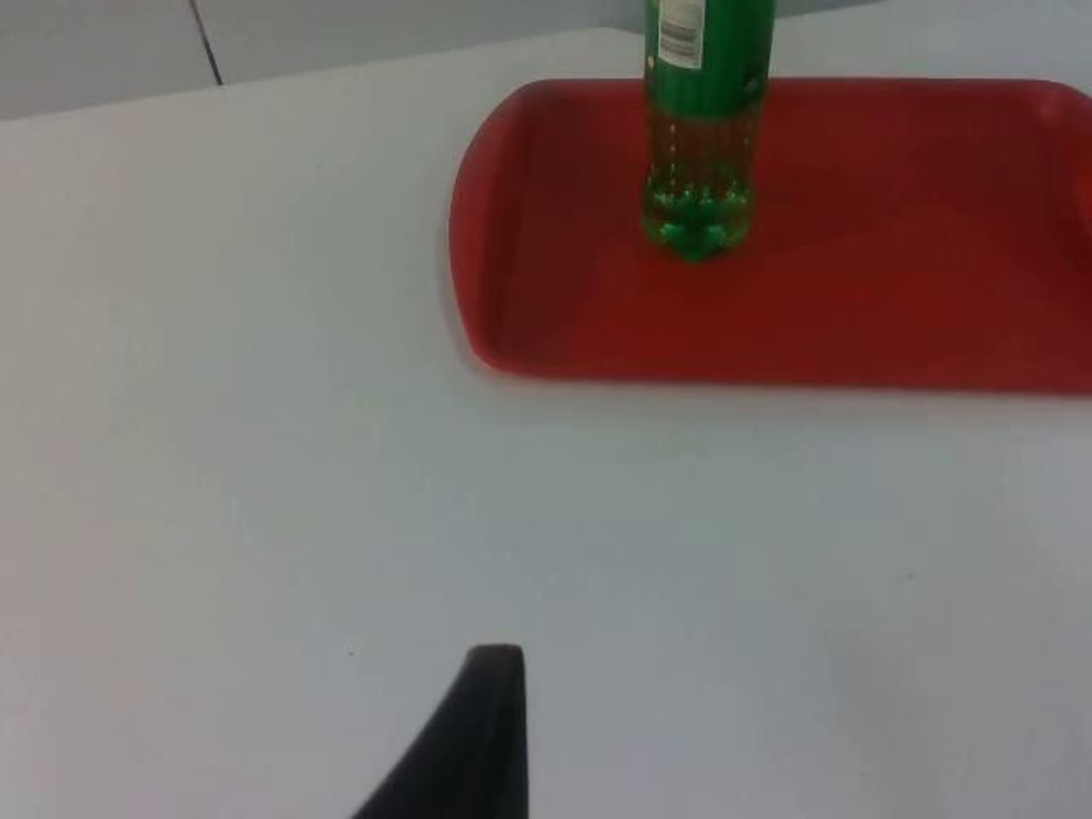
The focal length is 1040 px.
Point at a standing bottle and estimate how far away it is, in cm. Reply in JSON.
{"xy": [700, 154], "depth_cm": 52.9}
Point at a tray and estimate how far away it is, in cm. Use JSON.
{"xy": [819, 326], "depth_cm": 54.1}
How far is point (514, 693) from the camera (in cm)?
10.4
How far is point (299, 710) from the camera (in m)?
0.422
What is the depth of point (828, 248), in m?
0.579
